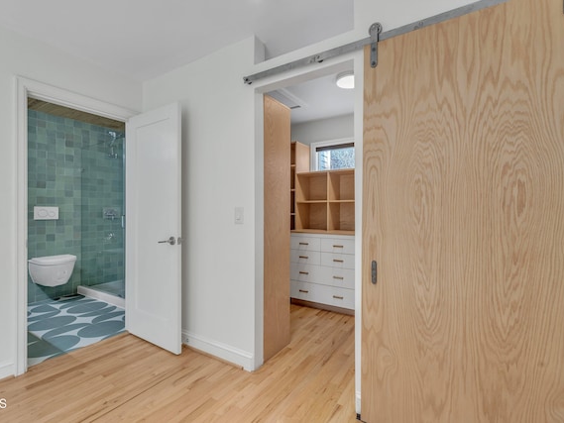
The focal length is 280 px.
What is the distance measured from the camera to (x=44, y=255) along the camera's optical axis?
3566mm

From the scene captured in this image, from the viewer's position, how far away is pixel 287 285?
2525mm

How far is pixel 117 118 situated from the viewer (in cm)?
267

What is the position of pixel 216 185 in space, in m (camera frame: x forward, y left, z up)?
(2.28, 0.52, 0.20)

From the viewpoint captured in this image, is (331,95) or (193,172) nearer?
(193,172)

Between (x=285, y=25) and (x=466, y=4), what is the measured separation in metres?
1.11

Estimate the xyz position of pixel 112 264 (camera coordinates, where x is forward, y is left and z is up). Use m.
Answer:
(4.04, 2.35, -0.73)

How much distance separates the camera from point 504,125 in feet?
3.85

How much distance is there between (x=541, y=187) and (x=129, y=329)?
319 centimetres

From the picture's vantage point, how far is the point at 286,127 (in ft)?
8.20

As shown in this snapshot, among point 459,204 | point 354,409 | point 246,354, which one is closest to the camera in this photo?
point 459,204

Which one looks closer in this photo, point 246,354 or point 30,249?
point 246,354

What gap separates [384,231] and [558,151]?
751mm

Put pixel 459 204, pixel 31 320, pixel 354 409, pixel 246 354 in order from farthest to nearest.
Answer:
pixel 31 320
pixel 246 354
pixel 354 409
pixel 459 204

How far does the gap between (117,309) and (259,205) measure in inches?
95.4

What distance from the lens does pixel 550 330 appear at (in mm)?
1089

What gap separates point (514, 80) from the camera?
1.15m

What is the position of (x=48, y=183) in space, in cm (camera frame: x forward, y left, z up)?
(360, 287, 34)

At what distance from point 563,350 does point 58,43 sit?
351 centimetres

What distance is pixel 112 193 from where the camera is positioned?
4.12 meters

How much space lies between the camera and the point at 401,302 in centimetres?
140

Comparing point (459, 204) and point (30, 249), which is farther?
point (30, 249)

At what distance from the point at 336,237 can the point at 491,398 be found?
212cm
